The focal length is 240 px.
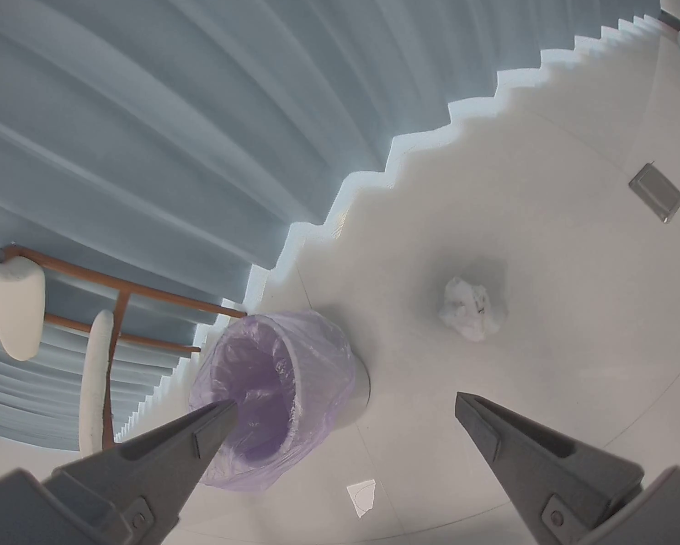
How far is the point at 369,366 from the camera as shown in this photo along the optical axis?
0.481 m

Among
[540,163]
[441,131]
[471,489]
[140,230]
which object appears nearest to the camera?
[471,489]

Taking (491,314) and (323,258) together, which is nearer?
(491,314)

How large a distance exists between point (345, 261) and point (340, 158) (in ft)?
0.944

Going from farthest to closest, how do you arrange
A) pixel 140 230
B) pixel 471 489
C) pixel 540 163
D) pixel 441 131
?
pixel 441 131 → pixel 140 230 → pixel 540 163 → pixel 471 489

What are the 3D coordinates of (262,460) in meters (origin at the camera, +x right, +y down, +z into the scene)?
(-0.105, 0.243, 0.248)

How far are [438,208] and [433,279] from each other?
0.581 ft

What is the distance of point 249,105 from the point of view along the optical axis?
41.9cm

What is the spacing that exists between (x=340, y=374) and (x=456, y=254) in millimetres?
337

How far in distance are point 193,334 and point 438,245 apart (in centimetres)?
97.2

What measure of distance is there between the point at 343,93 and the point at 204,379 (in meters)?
0.626

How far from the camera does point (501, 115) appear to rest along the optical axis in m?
0.505

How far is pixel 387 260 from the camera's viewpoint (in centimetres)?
55.1

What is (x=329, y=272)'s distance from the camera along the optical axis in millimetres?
642

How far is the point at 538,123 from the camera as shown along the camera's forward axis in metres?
0.435

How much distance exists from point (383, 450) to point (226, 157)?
69.9 cm

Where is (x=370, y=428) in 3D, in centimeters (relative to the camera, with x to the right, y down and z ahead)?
(6.1, 32.0, 42.5)

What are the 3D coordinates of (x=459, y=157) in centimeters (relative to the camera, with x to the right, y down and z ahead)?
(30.4, -30.0, 53.8)

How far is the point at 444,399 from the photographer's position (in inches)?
14.69

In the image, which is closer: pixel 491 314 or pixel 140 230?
pixel 491 314

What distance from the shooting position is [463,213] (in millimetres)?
484

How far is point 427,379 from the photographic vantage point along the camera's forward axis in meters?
0.405

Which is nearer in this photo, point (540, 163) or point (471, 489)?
point (471, 489)
